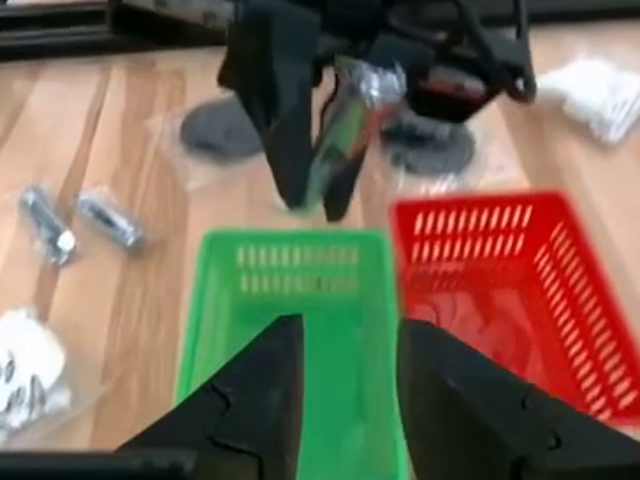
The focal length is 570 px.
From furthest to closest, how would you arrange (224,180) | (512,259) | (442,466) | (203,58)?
(203,58) → (224,180) → (512,259) → (442,466)

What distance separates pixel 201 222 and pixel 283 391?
36.5cm

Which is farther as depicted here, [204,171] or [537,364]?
[204,171]

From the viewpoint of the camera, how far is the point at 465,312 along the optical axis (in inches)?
14.90

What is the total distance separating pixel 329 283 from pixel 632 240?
221mm

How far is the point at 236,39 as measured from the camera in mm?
228

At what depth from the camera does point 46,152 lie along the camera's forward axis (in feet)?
1.563

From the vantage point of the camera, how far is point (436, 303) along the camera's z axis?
1.254 ft

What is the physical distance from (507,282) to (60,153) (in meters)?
0.372

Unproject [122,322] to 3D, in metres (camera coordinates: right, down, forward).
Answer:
(-0.132, 0.055, 0.375)

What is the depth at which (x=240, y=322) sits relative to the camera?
37.0cm

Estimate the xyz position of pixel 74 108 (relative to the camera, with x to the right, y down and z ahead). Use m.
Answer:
(-0.226, -0.121, 0.512)

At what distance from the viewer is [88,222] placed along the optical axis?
0.428m

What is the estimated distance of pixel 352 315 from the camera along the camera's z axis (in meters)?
0.376

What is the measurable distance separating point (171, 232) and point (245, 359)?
35.3cm

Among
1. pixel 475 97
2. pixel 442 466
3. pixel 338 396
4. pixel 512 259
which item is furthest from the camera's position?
pixel 512 259

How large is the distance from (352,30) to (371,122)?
0.067 meters

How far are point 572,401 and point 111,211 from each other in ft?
1.114

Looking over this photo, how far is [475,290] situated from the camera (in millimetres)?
389

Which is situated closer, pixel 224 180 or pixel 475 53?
pixel 475 53

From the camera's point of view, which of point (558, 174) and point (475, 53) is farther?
point (558, 174)

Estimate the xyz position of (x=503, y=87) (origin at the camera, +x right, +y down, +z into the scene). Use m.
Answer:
(0.086, -0.072, 0.270)

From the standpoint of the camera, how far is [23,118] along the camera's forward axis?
504mm
